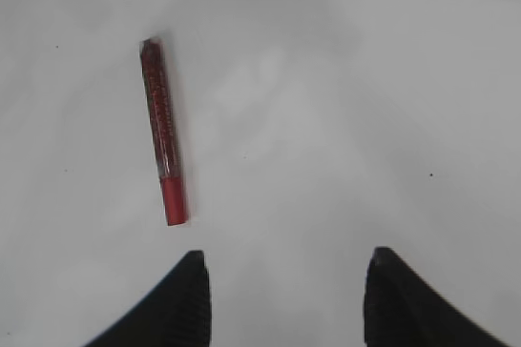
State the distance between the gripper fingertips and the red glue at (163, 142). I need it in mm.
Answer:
Straight-line range from the fingertips to the red glue at (163, 142): 218 millimeters.
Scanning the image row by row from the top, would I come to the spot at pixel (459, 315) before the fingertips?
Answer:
No.
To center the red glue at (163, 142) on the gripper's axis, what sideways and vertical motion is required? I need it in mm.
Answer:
In the gripper's frame, pointing the fingers straight at the red glue at (163, 142) calls for a shift of 79 millimeters left and 45 millimeters down.
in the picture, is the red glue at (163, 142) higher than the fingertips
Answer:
Yes.
